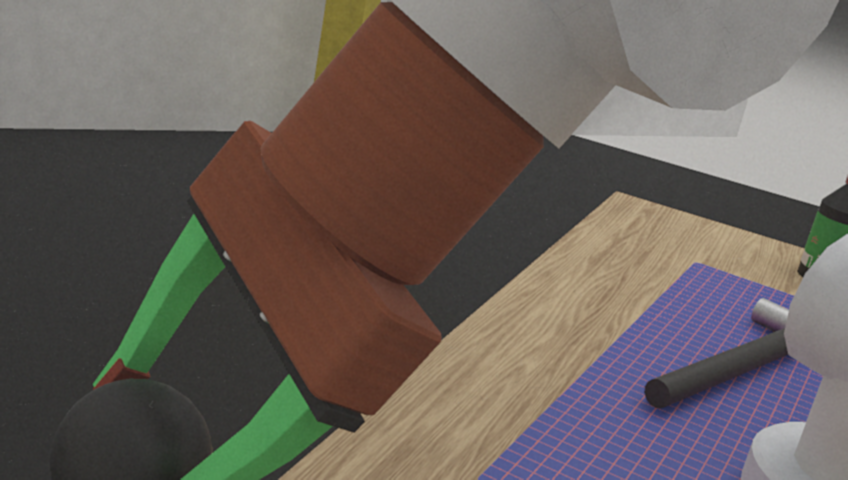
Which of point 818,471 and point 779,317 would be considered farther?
point 779,317

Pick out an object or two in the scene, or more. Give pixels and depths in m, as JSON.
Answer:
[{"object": "hammer", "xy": [724, 362], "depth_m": 0.870}]

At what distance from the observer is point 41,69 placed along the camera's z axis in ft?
12.671

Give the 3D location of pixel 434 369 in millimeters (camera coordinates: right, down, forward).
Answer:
(9, 106, 812)

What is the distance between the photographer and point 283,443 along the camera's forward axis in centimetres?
31.8

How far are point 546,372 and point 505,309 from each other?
0.118 m

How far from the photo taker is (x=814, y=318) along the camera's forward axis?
2.188 feet

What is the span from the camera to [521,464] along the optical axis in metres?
0.703

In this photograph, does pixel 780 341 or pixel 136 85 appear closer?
pixel 780 341

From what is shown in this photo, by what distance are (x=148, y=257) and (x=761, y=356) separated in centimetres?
240.3

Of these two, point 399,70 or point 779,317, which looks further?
point 779,317

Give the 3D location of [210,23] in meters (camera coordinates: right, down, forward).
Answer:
(-0.890, -0.903, 4.155)

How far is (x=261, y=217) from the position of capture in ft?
1.127

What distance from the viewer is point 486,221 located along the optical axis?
3.913m

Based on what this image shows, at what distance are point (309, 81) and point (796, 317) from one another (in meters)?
3.989

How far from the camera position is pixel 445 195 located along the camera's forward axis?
310mm

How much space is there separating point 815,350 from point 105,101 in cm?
377.1

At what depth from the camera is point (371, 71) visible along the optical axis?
0.306 meters
